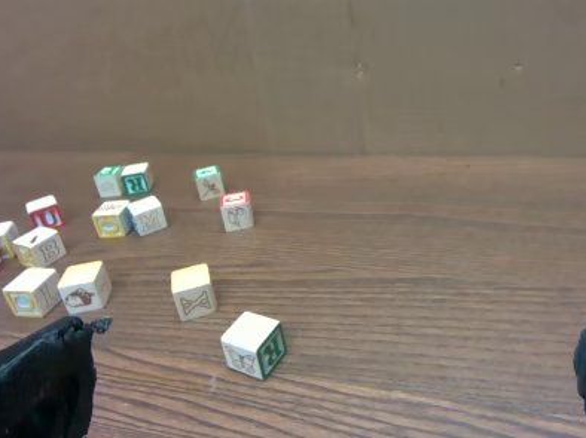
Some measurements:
Question: Suppose a caption reads 'the pale wooden cube near column 253, row 339 appears on the right side of the yellow-faced cube near column 110, row 216'. Is the caption correct?
Answer: yes

Question: Is the list [the pale wooden cube near column 253, row 339, the yellow-faced cube near column 110, row 216] already sorted by image x from largest to smallest, with x growing rightward?
Answer: yes

Question: Suppose the yellow-faced cube near column 110, row 216 and the pale wooden cube near column 253, row 339 were shifted, keeping their distances from the camera, so it looked straight through both. Which would be at the back, the yellow-faced cube near column 110, row 216 or the pale wooden cube near column 253, row 339?
Answer: the yellow-faced cube

